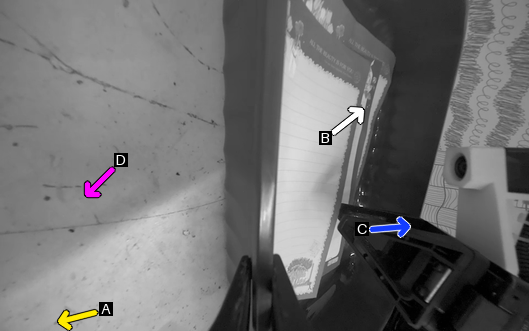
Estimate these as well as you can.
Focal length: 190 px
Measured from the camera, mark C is 15 cm away.
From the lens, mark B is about 19 cm away.
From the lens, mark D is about 9 cm away.
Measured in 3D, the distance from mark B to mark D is 22 cm.
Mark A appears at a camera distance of 9 cm.
